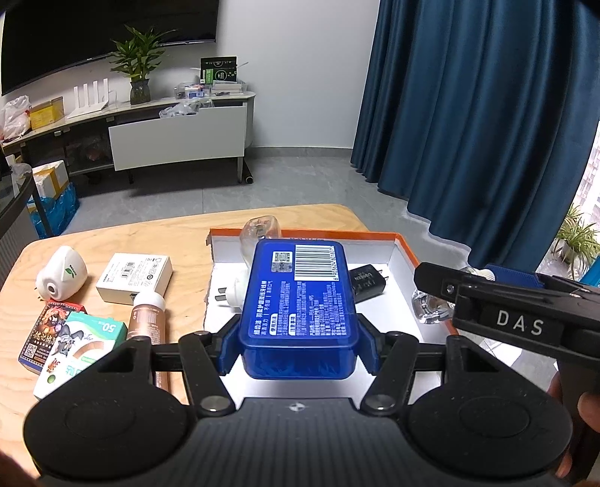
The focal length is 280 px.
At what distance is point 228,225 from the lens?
0.393 metres

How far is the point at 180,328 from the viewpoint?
0.251 metres

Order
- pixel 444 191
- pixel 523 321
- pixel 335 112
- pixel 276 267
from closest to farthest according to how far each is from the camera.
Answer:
pixel 523 321 → pixel 276 267 → pixel 444 191 → pixel 335 112

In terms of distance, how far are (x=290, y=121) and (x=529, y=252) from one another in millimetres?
1456

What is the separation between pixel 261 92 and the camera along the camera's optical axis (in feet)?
4.633

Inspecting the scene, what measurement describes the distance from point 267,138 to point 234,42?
2.122 feet

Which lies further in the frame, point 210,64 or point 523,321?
point 210,64

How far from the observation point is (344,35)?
1.249 m

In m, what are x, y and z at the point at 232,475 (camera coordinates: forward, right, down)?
(0.038, -0.012, 0.039)

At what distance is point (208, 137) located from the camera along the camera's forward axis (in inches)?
42.42

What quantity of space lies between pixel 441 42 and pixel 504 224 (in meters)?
0.884

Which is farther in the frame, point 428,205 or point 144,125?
point 428,205

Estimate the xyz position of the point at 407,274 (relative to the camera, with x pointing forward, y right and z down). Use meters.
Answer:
(0.310, 0.127, 0.022)

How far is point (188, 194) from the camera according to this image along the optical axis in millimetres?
1252

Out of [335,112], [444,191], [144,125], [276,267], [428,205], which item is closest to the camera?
[276,267]

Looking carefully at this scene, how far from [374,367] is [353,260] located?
249 millimetres

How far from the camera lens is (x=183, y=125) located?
39.57 inches

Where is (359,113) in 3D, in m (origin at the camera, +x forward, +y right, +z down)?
(1.626, 0.398, -0.929)

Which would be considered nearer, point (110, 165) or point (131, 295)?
point (131, 295)

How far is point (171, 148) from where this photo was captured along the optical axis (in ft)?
3.441

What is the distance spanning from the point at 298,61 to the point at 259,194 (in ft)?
2.774

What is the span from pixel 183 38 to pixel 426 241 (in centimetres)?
157.9

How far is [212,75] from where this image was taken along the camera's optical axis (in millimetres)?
1196
